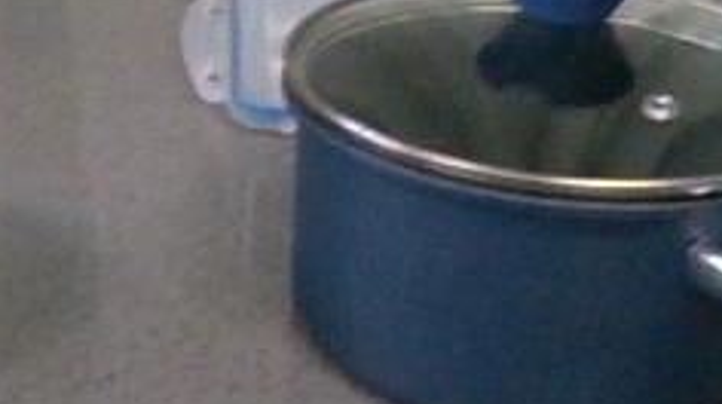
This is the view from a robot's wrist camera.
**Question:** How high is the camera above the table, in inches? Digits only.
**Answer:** 8.5

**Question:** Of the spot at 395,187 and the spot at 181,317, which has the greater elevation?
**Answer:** spot at 395,187

